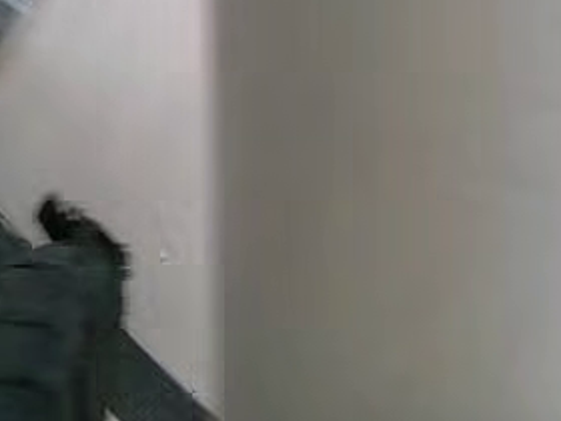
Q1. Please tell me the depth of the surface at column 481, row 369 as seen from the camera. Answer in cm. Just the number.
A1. 6.2

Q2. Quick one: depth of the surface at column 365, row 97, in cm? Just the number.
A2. 6.1

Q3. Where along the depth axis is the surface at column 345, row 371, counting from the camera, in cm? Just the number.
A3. 6.4

